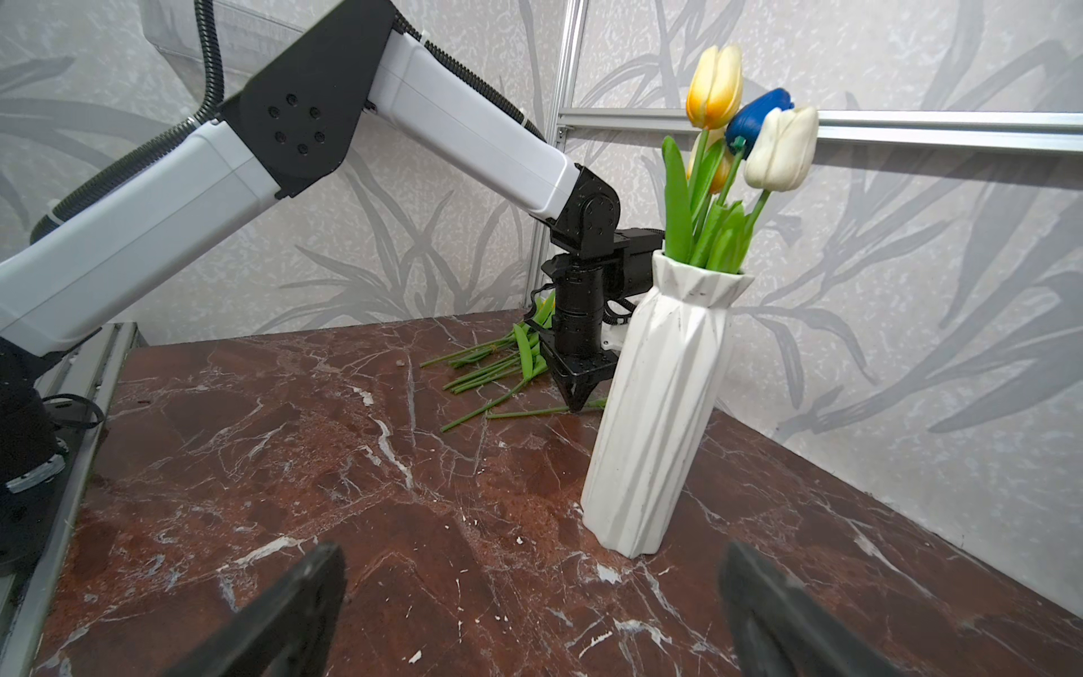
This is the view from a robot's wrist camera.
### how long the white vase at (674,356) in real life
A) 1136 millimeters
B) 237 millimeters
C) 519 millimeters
B

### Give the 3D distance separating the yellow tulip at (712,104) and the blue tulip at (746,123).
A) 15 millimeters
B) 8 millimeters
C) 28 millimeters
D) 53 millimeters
C

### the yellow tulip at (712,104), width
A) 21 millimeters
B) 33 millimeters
B

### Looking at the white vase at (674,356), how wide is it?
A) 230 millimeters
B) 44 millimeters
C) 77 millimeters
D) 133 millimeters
C

